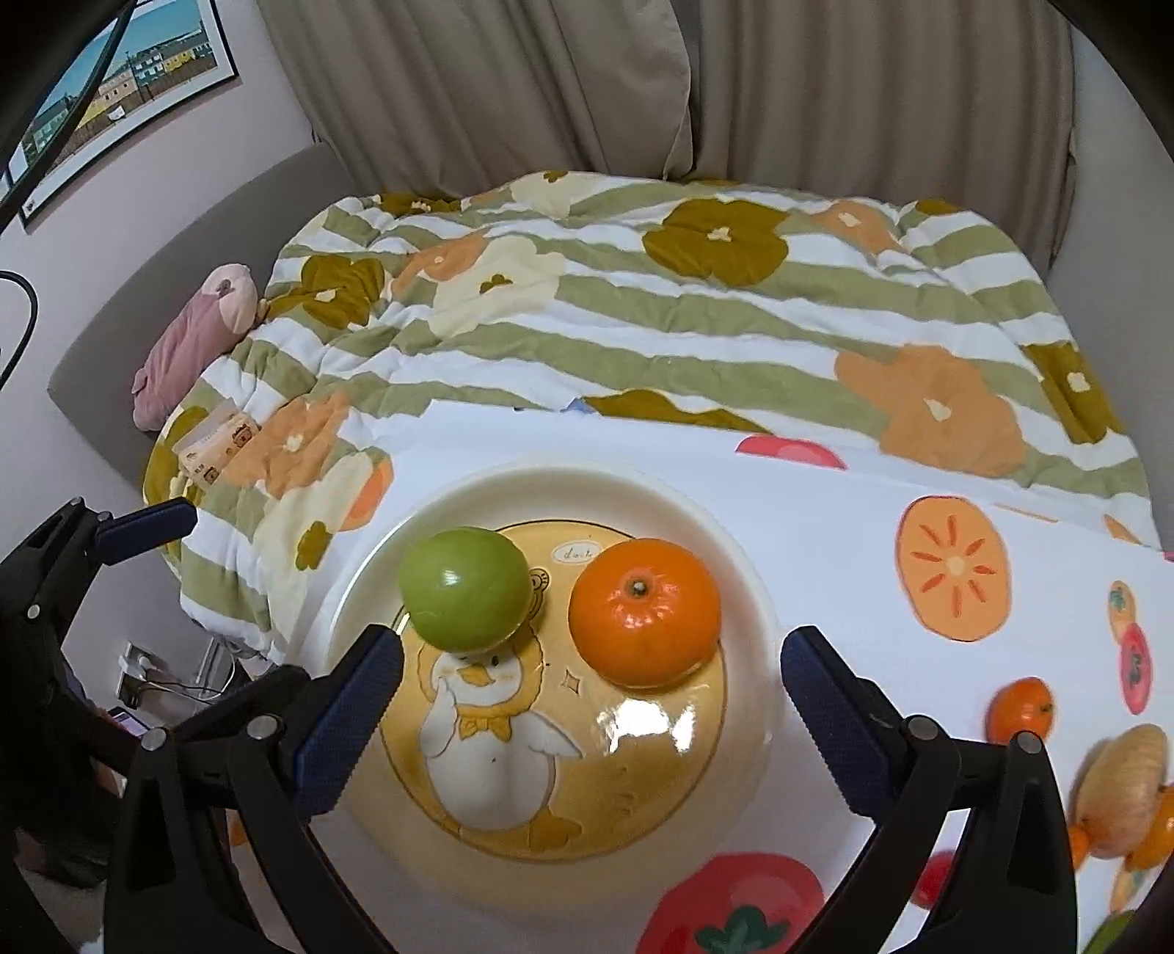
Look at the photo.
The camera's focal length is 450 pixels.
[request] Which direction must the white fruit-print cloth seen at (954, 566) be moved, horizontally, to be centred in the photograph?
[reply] left
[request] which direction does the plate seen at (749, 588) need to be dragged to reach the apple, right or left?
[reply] left
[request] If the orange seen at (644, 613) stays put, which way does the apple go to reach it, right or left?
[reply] right
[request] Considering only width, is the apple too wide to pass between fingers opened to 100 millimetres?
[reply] no
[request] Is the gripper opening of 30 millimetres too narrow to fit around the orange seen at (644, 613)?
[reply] yes
